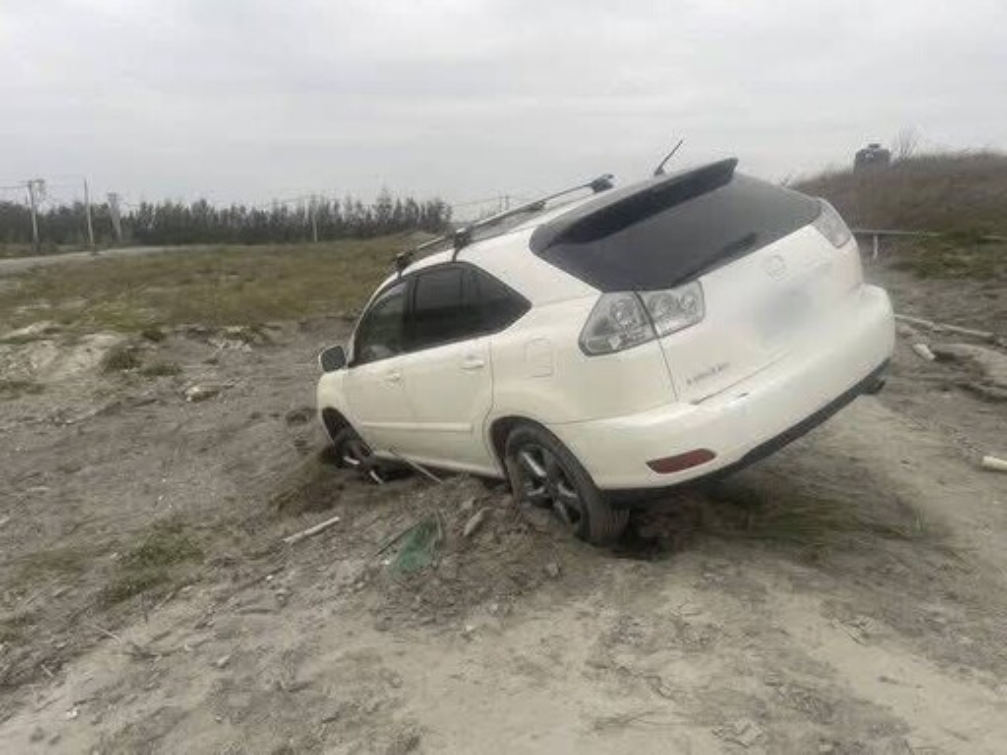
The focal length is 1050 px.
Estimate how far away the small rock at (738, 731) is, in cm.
349.8
